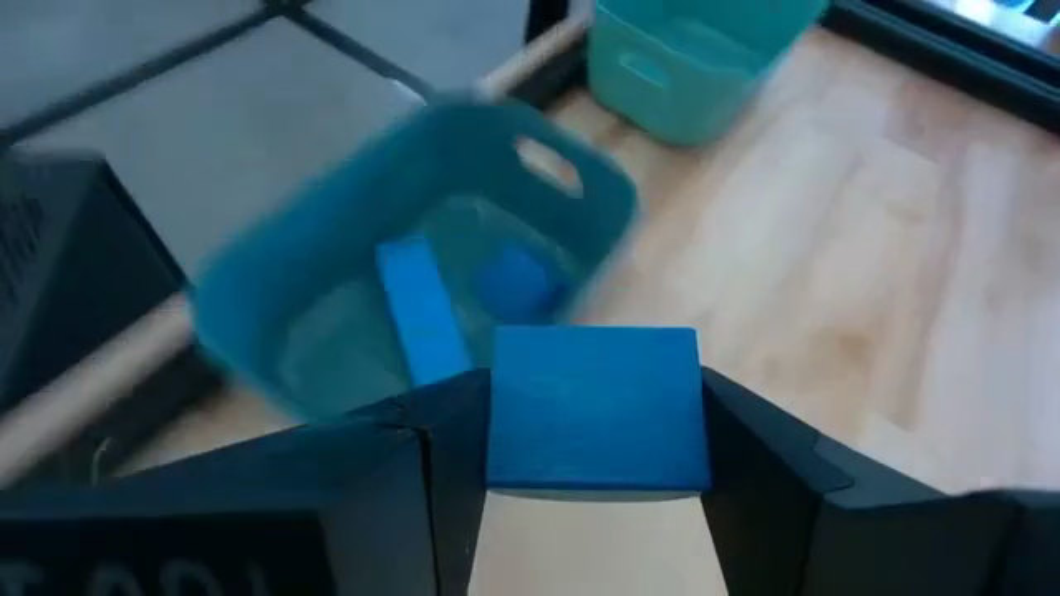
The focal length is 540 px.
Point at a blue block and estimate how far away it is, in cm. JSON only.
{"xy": [598, 427], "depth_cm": 9.1}
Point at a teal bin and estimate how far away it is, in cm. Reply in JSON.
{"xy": [436, 181], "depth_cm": 25.5}
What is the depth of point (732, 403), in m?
0.086
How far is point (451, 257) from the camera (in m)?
0.257
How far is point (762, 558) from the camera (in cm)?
7.3
